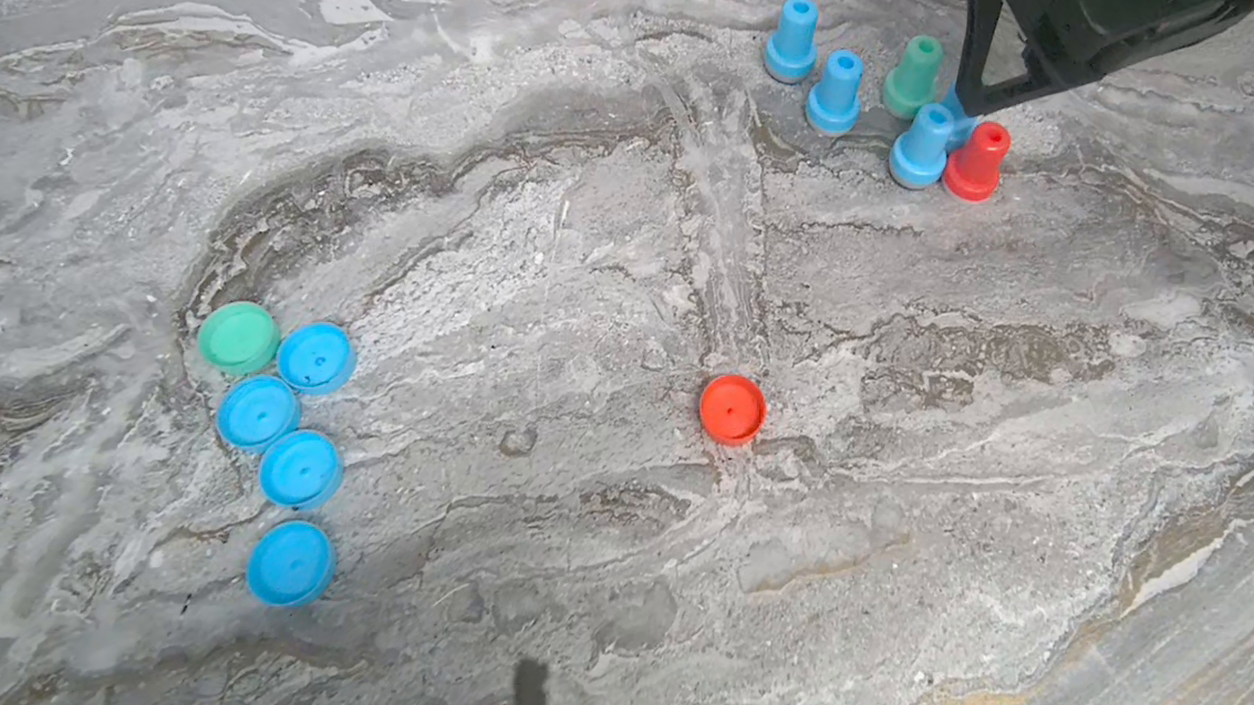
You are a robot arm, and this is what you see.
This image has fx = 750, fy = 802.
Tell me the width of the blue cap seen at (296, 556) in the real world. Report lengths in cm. 2.8 cm
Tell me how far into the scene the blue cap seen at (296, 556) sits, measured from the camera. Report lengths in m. 0.256 m
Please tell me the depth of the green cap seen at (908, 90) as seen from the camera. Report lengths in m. 0.364 m
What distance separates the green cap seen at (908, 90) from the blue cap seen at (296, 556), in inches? 12.5 in
